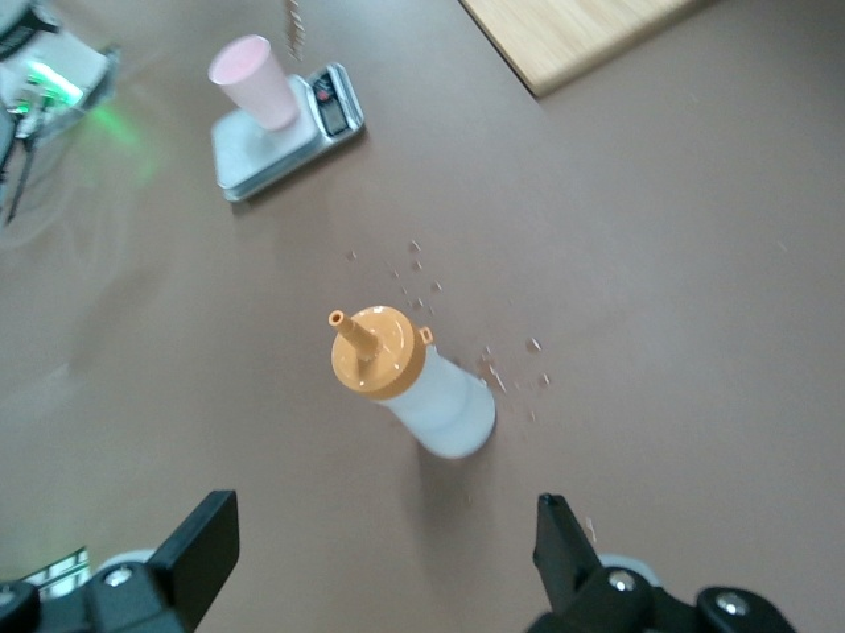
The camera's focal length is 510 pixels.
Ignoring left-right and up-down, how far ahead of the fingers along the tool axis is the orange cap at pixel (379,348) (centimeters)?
12.8
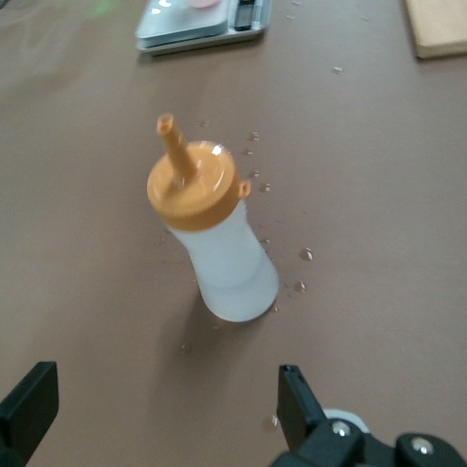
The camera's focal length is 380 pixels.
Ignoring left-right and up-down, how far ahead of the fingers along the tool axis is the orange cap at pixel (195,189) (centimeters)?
5.7
